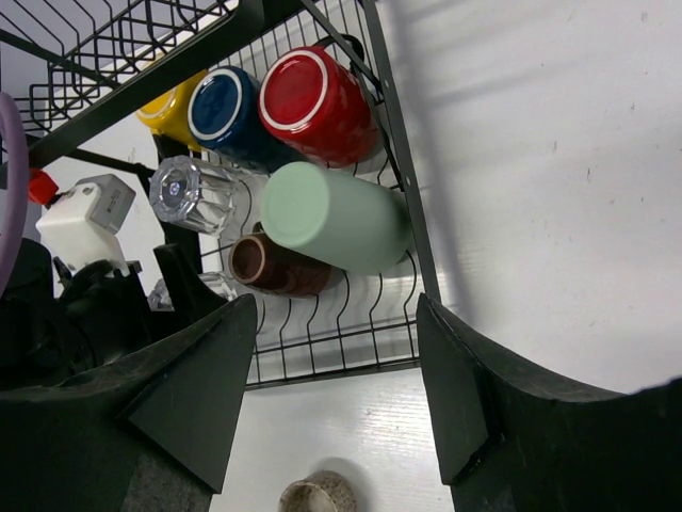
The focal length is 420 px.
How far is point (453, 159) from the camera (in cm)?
39.9
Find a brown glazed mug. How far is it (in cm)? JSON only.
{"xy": [269, 267], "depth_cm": 35.3}
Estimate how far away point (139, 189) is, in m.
0.611
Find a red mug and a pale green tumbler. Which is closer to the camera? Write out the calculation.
Red mug: pixel (313, 107), depth ~ 34.2 cm
Pale green tumbler: pixel (335, 218), depth ~ 28.3 cm
Depths: 28.3 < 34.2
Answer: pale green tumbler
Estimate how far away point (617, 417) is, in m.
0.041
